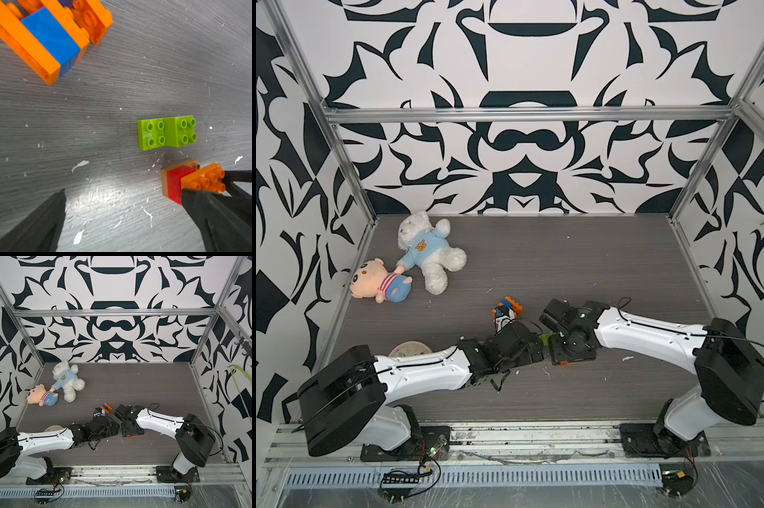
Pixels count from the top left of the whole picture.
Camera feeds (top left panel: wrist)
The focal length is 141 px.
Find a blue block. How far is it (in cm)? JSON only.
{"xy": [51, 36], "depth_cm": 9.4}
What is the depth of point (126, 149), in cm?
15.5
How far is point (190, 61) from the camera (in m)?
0.217
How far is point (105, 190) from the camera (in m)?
0.142
